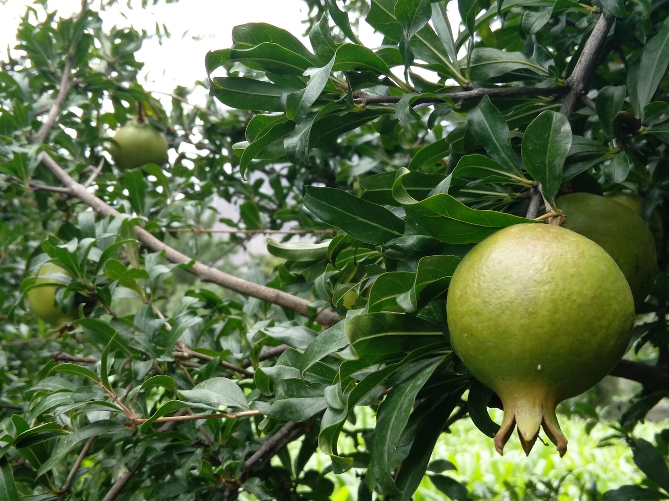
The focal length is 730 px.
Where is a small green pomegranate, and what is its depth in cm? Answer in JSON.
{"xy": [539, 322], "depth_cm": 29.0}
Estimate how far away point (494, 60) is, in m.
0.423
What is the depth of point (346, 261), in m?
0.459
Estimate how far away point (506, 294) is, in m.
0.296
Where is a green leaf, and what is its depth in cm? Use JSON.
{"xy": [395, 425], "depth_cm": 33.2}
